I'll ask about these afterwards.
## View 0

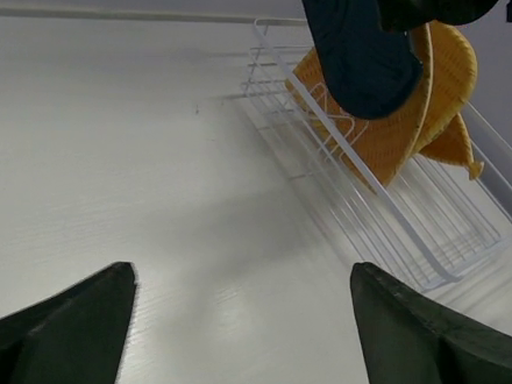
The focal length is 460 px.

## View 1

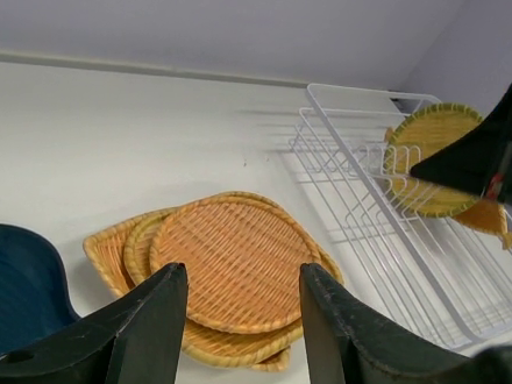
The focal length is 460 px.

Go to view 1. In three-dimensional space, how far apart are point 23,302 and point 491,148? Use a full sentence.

A string stretched from point 23,302 to point 491,148 would measure 41.2 centimeters.

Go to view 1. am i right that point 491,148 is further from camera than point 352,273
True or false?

false

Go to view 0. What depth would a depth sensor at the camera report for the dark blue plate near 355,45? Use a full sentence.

Seen from the camera, the dark blue plate near 355,45 lies at a depth of 51.0 centimeters.

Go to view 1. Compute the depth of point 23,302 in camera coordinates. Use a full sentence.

The distance between the lens and point 23,302 is 38.1 centimeters.

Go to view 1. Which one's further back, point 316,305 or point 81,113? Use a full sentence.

Comparing point 316,305 with point 81,113, the object at greater depth is point 81,113.

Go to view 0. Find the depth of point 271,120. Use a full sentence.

By my estimate, point 271,120 is 66.3 centimeters from the camera.

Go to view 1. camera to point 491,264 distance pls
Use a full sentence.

The scene depth at point 491,264 is 74.1 centimeters.

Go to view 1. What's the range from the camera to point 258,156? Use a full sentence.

Measured from the camera, point 258,156 is 67.9 centimeters away.

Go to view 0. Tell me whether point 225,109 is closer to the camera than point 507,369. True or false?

false

